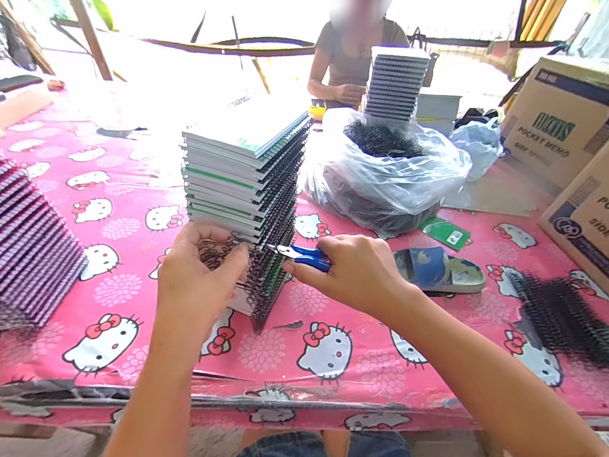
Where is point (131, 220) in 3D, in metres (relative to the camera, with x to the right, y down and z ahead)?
(-0.368, -0.018, 0.557)

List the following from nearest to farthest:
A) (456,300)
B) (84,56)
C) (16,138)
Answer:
(456,300) → (16,138) → (84,56)

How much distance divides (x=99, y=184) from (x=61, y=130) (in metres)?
0.375

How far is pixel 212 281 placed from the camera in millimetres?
228

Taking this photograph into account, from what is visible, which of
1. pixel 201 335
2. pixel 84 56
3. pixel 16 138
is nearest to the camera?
pixel 201 335

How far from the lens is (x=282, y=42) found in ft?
5.064

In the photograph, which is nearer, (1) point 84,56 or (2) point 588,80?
(2) point 588,80

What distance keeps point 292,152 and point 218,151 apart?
3.60 inches

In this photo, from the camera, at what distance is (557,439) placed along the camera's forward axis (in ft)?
0.708

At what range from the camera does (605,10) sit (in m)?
1.621

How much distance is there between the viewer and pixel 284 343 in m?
0.391

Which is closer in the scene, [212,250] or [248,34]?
[212,250]

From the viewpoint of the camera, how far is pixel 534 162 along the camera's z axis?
0.762 meters

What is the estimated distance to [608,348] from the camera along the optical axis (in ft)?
1.359

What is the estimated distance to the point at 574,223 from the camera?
0.563 m

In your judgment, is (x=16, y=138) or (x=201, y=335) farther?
(x=16, y=138)

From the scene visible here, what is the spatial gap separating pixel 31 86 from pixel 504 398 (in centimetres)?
141.7

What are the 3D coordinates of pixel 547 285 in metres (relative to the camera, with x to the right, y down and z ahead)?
(0.454, 0.106, 0.489)

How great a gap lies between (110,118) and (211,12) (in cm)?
119.9

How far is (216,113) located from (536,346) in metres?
1.105

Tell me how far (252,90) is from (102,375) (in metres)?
1.834

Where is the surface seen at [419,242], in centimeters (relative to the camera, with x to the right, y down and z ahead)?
(25.0, 3.0, 57.2)

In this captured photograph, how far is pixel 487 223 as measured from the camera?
0.632m
